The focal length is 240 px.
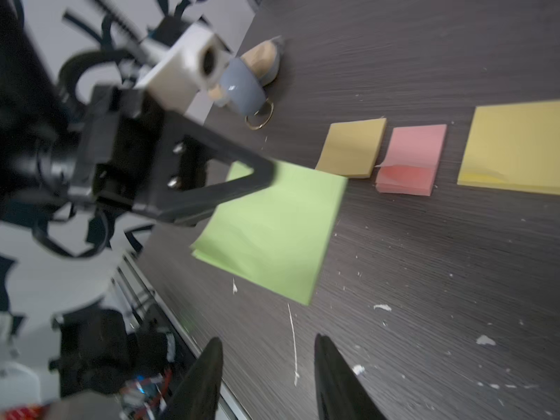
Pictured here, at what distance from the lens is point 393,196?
0.266 meters

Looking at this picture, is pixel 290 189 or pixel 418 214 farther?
pixel 418 214

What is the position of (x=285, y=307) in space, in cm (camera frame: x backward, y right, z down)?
(-29.3, 0.6, 11.4)

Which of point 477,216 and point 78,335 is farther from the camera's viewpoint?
point 78,335

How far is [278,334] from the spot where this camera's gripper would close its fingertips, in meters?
0.212

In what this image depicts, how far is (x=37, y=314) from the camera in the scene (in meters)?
0.495

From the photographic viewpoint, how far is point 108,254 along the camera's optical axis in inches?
22.26

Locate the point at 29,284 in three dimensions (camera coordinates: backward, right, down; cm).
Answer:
(-47.4, -52.4, 14.5)

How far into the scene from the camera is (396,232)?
0.251 m

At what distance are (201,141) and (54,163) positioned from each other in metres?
0.100

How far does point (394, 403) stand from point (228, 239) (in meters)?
0.199

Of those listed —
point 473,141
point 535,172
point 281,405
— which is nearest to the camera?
point 535,172

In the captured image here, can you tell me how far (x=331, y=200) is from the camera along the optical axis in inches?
5.65

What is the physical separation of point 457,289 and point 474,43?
256 millimetres

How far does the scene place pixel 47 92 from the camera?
0.487 feet

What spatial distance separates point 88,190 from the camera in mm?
117

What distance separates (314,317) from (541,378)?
0.574ft

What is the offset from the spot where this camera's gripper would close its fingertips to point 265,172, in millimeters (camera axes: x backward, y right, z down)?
(-57, -8, -74)

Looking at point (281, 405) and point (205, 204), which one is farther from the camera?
point (281, 405)

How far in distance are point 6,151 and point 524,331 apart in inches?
14.96

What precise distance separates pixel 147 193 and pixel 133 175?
13 millimetres

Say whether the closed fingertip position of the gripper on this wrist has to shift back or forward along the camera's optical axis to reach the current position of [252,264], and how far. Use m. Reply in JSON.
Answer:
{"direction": "forward", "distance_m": 0.044}

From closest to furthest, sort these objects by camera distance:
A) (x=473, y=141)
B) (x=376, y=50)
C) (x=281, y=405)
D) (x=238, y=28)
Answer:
1. (x=473, y=141)
2. (x=281, y=405)
3. (x=376, y=50)
4. (x=238, y=28)

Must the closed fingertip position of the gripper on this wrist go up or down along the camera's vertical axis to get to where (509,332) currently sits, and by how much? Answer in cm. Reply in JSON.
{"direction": "down", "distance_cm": 3.5}

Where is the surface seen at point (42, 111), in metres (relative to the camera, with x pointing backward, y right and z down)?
(-0.146, -0.152, -0.059)

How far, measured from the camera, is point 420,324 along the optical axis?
0.699ft

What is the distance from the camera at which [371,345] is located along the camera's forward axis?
0.748ft
